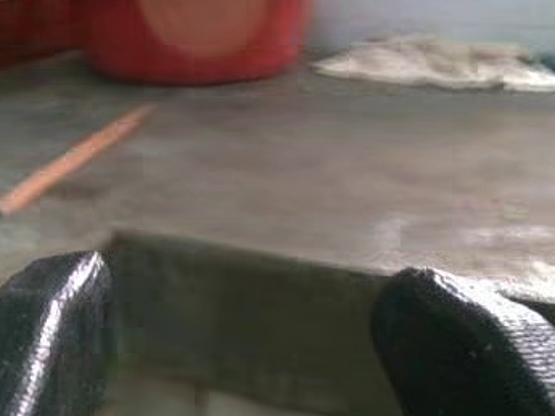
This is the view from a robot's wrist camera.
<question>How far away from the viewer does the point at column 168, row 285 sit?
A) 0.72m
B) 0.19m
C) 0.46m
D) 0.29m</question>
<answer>D</answer>
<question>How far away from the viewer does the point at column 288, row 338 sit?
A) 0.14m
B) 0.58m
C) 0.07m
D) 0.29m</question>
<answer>D</answer>
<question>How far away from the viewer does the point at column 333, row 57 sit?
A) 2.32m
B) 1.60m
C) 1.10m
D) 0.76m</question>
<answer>D</answer>
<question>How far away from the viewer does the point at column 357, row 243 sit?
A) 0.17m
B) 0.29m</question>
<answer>B</answer>
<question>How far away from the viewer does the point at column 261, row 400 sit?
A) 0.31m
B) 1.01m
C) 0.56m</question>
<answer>A</answer>
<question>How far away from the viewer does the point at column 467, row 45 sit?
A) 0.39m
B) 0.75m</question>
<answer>B</answer>
